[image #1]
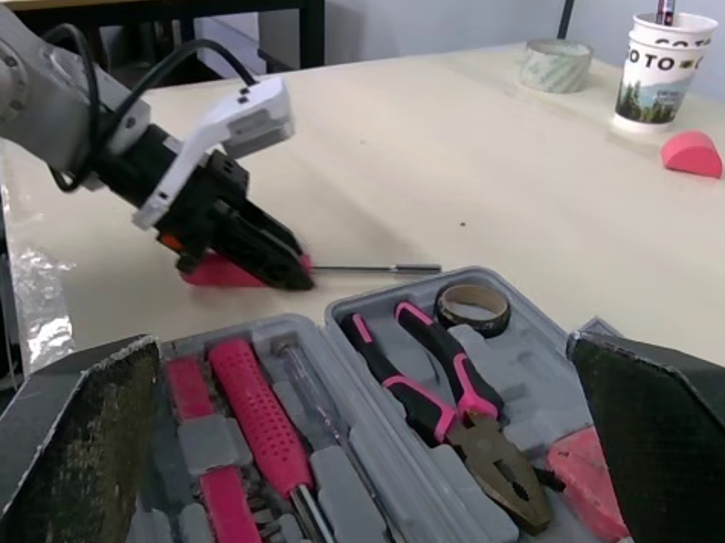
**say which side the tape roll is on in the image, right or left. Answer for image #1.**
right

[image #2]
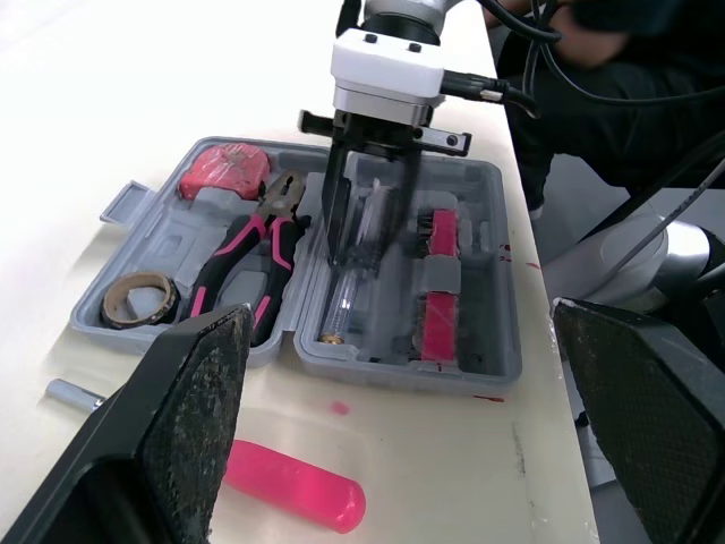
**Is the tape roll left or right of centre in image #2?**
left

